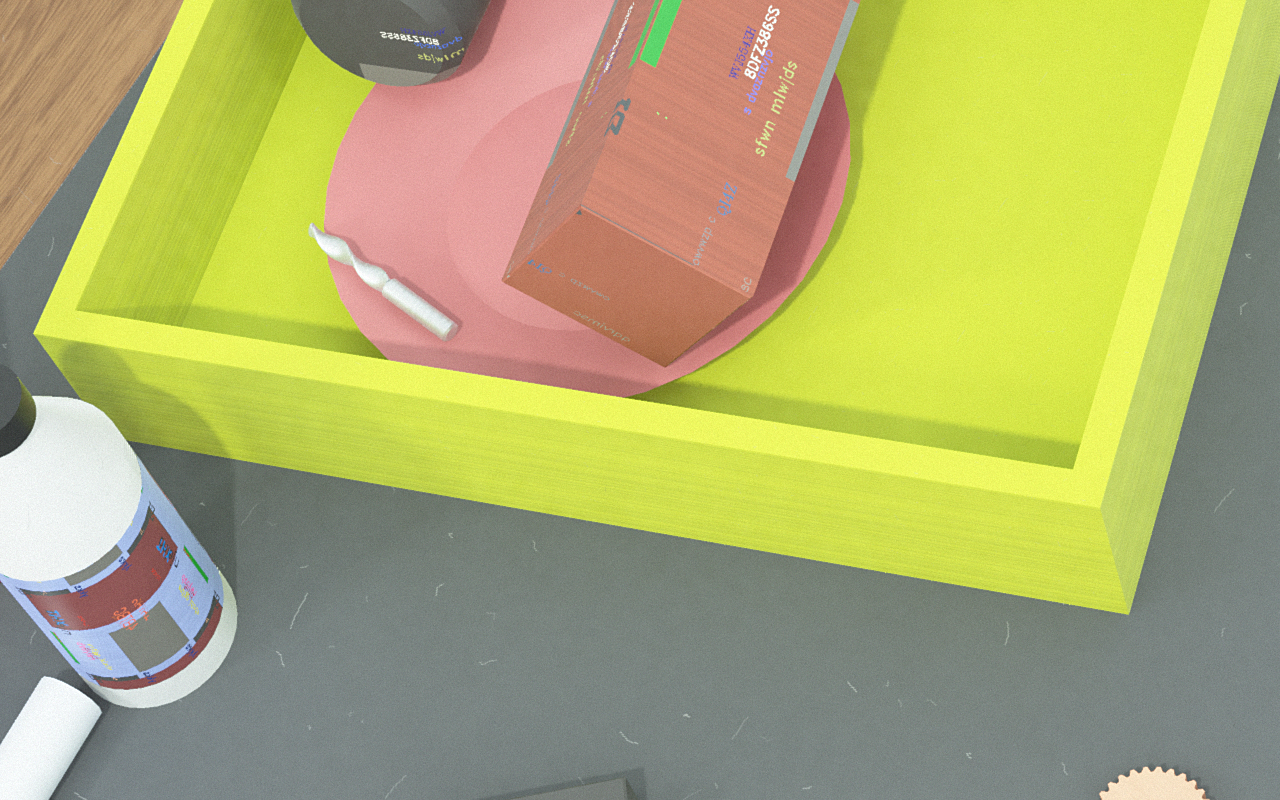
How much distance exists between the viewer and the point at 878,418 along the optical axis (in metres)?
1.26

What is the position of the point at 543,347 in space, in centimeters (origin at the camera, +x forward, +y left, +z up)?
(129.8, 3.6, 1.9)

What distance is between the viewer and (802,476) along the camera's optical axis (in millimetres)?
1181

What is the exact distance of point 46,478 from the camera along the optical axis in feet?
3.83

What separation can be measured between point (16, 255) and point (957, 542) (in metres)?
0.42

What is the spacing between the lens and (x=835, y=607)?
4.017 feet

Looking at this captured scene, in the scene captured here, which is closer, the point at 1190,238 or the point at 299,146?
the point at 1190,238

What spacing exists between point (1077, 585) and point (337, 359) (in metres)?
0.27

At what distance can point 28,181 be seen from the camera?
2324 millimetres

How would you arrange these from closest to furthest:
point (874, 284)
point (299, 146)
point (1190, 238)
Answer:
1. point (1190, 238)
2. point (874, 284)
3. point (299, 146)

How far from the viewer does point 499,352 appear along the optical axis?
1298 mm

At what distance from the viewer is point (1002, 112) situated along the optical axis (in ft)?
4.30

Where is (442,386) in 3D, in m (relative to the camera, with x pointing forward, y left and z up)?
(1.221, 0.069, 0.005)

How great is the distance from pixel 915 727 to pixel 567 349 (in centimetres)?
20.4

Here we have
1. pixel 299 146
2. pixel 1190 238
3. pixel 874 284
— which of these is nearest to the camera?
pixel 1190 238

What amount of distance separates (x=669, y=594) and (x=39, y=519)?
22.5 cm

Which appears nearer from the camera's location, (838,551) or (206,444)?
(838,551)

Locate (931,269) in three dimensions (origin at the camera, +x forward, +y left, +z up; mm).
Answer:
(1284, -106, 48)

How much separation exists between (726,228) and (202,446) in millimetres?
238

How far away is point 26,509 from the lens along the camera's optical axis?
116.8 cm

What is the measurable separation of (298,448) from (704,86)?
20.8cm

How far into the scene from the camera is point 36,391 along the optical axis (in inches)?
53.48

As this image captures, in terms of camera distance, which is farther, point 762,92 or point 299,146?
point 299,146
